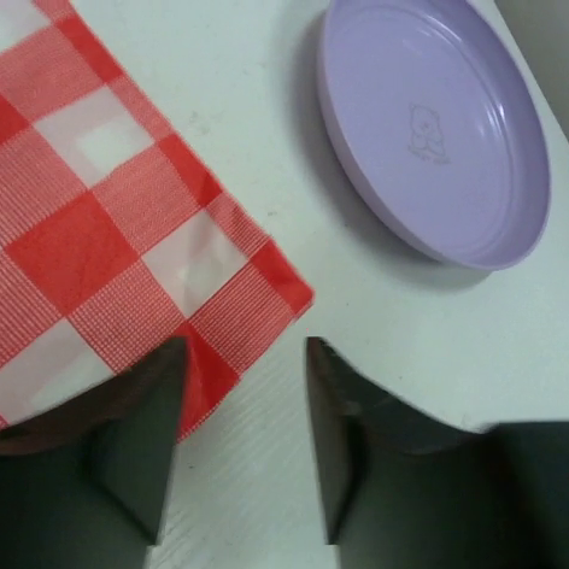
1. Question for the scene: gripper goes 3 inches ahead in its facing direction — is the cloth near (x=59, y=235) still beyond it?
No.
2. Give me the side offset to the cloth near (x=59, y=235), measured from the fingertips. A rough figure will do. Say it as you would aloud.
Three inches left.
